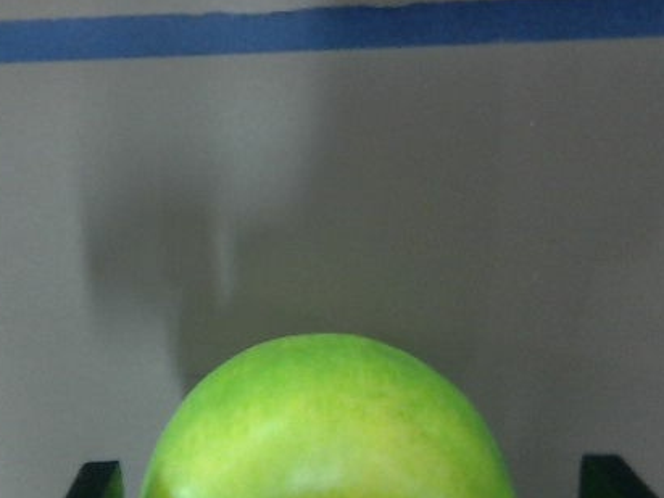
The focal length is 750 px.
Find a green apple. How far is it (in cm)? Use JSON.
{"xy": [323, 464], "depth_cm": 14.2}
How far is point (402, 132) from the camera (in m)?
0.18
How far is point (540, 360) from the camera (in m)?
0.18
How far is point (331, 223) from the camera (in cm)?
18.1
